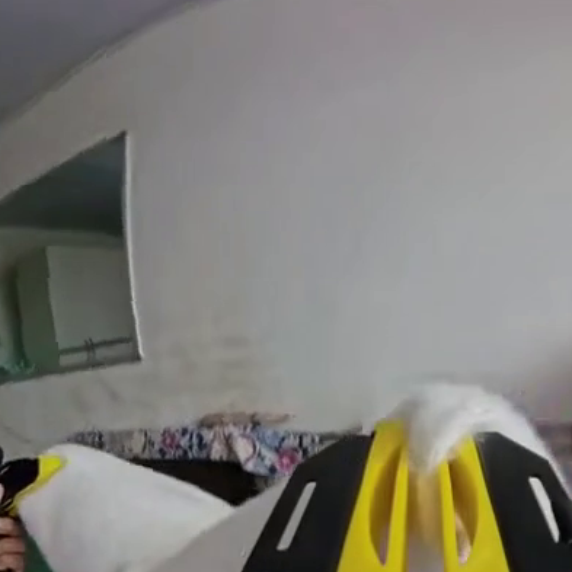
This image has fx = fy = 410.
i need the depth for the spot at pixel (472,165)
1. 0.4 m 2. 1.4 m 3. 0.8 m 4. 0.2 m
2.
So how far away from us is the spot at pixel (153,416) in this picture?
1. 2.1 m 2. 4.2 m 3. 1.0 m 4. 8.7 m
1.
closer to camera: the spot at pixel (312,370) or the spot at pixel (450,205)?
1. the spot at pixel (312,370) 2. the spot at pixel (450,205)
2.
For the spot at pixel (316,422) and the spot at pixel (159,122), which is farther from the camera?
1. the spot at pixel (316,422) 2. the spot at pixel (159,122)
2.
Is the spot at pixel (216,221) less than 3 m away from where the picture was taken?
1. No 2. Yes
2.
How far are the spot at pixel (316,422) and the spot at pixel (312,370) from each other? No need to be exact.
0.2 m.
